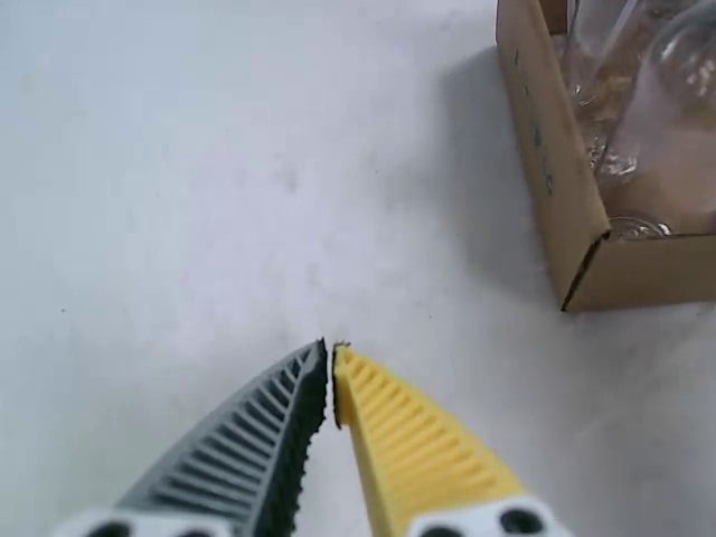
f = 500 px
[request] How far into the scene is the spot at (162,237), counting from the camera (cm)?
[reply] 25.0 centimeters
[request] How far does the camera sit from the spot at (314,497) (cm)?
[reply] 18.0 centimeters
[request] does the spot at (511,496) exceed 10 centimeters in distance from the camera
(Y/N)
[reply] N
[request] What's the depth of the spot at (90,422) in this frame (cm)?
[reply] 20.8 centimeters
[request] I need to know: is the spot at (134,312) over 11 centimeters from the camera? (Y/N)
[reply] Y
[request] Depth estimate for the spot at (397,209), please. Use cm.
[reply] 23.3 centimeters
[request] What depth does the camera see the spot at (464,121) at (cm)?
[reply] 25.3 centimeters
